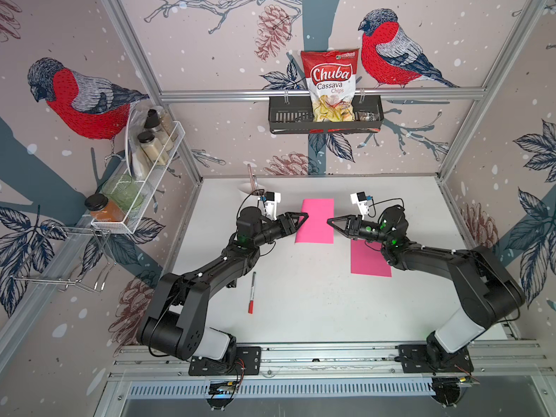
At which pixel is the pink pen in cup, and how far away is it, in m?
(252, 178), 1.055 m
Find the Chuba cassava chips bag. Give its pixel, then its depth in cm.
(330, 74), 81.3 cm
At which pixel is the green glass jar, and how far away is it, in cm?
(122, 189), 70.4 cm
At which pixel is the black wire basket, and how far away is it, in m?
(286, 112), 0.964 m
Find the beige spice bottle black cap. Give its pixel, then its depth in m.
(152, 148), 0.773 m
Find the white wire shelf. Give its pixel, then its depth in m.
(152, 136), 0.773 m
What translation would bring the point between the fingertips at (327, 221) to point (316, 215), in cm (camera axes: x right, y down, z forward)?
-3.3, -1.8, 1.0
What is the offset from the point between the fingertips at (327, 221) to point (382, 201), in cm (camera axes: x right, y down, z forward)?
16.5, -6.1, -2.2
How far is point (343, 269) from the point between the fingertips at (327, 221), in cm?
23.5
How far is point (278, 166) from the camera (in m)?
1.257
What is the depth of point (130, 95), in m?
0.832
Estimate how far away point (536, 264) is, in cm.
77.6
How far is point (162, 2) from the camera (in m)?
0.747
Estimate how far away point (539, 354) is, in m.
0.764
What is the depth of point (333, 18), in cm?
80.2
